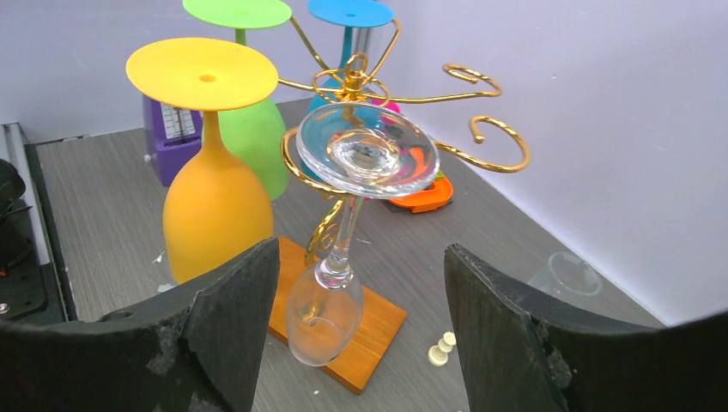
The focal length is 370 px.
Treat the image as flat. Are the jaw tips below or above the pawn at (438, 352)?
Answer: Above.
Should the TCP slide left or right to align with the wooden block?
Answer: Left.
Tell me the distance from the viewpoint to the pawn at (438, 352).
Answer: About 467 mm.
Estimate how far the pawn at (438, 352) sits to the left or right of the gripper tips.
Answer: 94 mm to the right.
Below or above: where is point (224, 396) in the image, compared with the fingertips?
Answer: Below.
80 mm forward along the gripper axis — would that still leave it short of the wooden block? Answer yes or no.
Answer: No.
